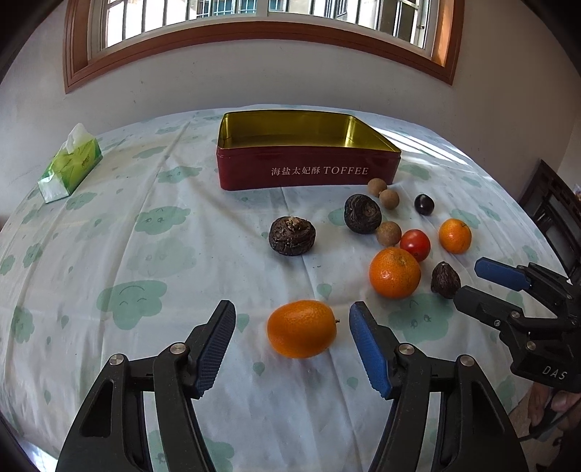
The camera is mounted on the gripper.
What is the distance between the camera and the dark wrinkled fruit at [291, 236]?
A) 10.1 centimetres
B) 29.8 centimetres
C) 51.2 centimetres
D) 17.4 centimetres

D

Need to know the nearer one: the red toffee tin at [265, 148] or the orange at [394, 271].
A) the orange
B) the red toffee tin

A

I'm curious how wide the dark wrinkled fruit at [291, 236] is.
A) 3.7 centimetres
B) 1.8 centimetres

A

